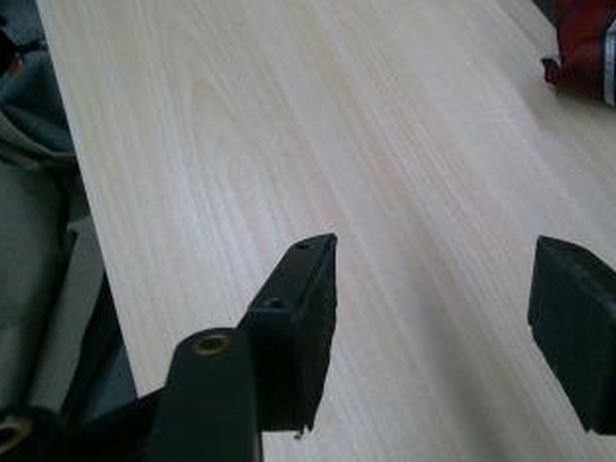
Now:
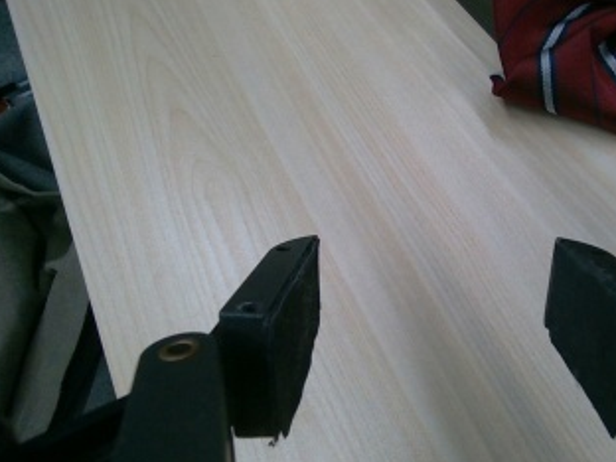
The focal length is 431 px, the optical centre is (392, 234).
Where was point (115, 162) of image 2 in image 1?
[135, 137]
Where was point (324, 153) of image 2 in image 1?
[356, 137]
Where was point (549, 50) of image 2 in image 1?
[615, 33]
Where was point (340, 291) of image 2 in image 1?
[369, 288]
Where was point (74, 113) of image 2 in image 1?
[93, 82]
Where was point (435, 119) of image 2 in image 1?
[478, 105]
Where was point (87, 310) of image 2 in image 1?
[104, 281]
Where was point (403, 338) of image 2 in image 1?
[435, 343]
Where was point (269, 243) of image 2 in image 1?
[294, 233]
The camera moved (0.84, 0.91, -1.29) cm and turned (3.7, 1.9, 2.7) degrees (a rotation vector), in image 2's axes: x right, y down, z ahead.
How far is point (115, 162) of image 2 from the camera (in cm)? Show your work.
Same point in image 1: (135, 137)
Lens distortion: small
With the camera's turn undone = (135, 137) rotated by (-3.7, -1.9, -2.7) degrees = (115, 177)
Disparity in y = 177 - 162 = 15 px
Pixels from centre = 177 - 234 = -57 px
Depth = (focal length × move down - pixels from centre × move ahead) / disparity = (431 × 0.91 - (-57) × (-1.29)) / 15 = (392.21 - 73.53) / 15 = 318.68 / 15 = 21.2 cm
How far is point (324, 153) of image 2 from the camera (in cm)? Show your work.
Same point in image 1: (356, 137)
Lens distortion: small
With the camera's turn undone = (356, 137) rotated by (-3.7, -1.9, -2.7) degrees = (338, 168)
Disparity in y = 168 - 153 = 15 px
Pixels from centre = 168 - 234 = -66 px
Depth = (focal length × move down - pixels from centre × move ahead) / disparity = (431 × 0.91 - (-66) × (-1.29)) / 15 = (392.21 - 85.14) / 15 = 307.07 / 15 = 20.5 cm
